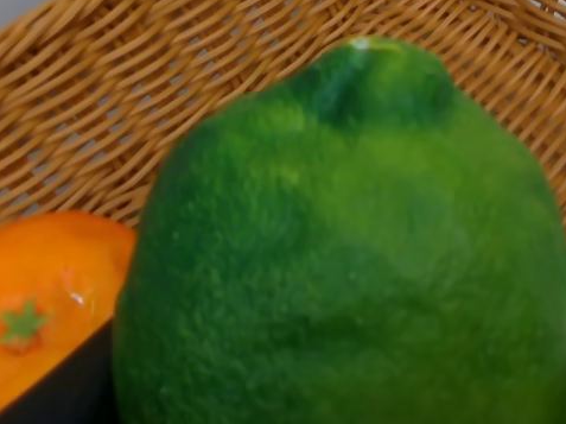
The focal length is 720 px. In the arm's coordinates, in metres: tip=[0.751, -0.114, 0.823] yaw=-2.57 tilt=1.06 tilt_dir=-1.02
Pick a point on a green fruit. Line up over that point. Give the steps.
Green fruit: pixel (351, 257)
Spot straight below the gripper: (347, 327)
Error right in the picture ≈ -0.004 m
Error up in the picture ≈ -0.017 m, after correcting for the viewing angle (in raw pixels, the point is above the landing spot)
Picture right, in the arm's axes = (cos(yaw), sin(yaw)) = (cos(-2.57), sin(-2.57)) = (-0.841, -0.541)
Picture up, in the arm's axes = (-sin(yaw), cos(yaw)) = (0.541, -0.841)
Move = error right · picture right + error up · picture up = -0.004 · (-0.841, -0.541) + (-0.017) · (0.541, -0.841) = (-0.006, 0.016) m
Goal = tip + move = (0.751, -0.114) + (-0.006, 0.016) = (0.745, -0.098) m
Distance to move = √((-0.006)² + 0.016²) = 0.017 m
Already lined up (within 0.02 m)? 0.017 < 0.02, so yes
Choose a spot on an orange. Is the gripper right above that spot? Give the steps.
Orange: pixel (18, 320)
Spot straight below the gripper: (347, 327)
Error right in the picture ≈ -0.063 m
Error up in the picture ≈ 0.010 m
Picture right, in the arm's axes = (cos(yaw), sin(yaw)) = (cos(-2.57), sin(-2.57)) = (-0.841, -0.541)
Picture up, in the arm's axes = (-sin(yaw), cos(yaw)) = (0.541, -0.841)
Move = error right · picture right + error up · picture up = -0.063 · (-0.841, -0.541) + 0.010 · (0.541, -0.841) = (0.058, 0.026) m
Goal = tip + move = (0.751, -0.114) + (0.058, 0.026) = (0.809, -0.088) m
Distance to move = √(0.058² + 0.026²) = 0.064 m
Lined up (within 0.02 m)? 0.064 ≥ 0.02, so no
